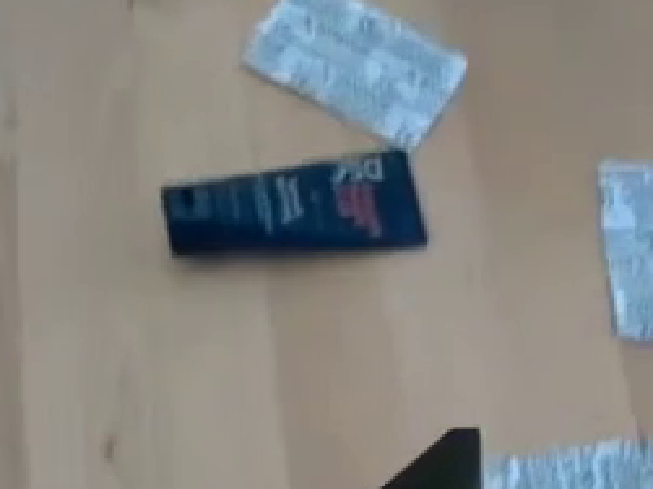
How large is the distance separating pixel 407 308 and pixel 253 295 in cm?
6.2

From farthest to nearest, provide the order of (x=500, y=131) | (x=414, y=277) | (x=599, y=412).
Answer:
(x=500, y=131)
(x=414, y=277)
(x=599, y=412)

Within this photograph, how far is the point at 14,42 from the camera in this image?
1.331 ft

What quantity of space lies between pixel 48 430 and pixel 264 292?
0.095m

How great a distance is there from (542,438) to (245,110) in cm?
19.0

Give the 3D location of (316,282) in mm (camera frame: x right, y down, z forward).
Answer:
(-3, 16, 358)

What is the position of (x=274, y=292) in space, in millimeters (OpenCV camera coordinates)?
(-20, 20, 357)

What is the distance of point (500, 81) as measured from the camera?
39.1cm

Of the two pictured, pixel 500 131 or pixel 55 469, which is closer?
pixel 55 469

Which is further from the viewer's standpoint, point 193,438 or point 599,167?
point 599,167

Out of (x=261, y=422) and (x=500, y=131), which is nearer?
(x=261, y=422)

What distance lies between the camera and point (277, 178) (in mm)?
353

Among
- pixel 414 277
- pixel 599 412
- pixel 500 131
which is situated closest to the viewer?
pixel 599 412

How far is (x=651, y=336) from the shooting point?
340 millimetres

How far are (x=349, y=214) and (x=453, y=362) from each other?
0.074m

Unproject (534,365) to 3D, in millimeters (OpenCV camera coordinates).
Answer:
(86, 50, 339)

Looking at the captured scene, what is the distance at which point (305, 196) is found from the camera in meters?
0.353

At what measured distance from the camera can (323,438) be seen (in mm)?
333

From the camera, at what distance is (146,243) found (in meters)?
0.368

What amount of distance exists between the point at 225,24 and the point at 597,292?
20.5 cm

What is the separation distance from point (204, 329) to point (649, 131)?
0.216m

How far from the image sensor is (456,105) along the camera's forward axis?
38.7 cm

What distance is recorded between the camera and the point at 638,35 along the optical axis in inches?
15.67
